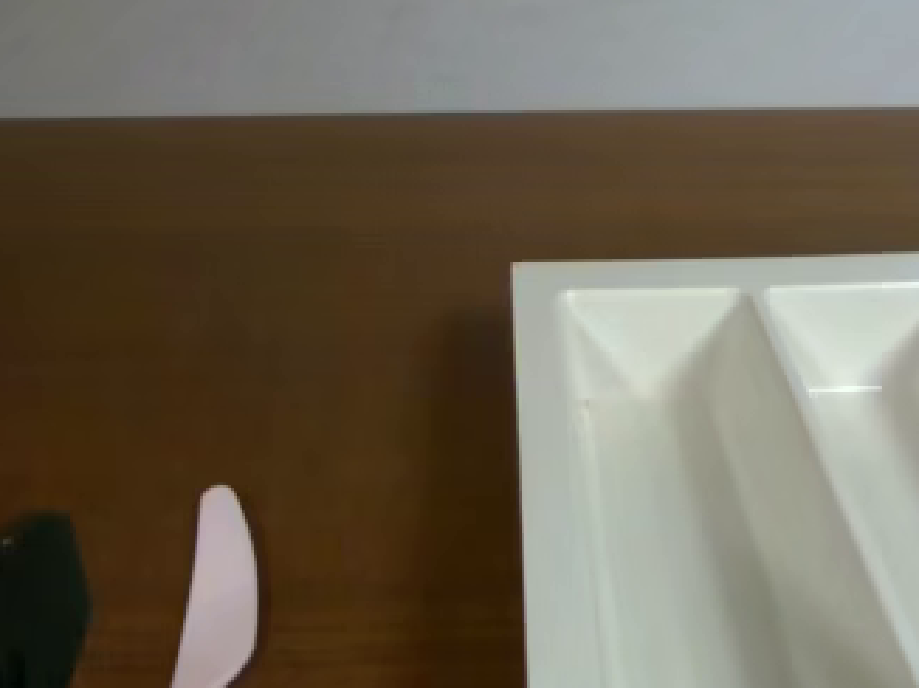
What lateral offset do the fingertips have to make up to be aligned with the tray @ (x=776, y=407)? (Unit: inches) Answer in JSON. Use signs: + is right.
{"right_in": 3}

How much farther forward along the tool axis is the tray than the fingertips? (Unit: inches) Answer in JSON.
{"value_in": 7}

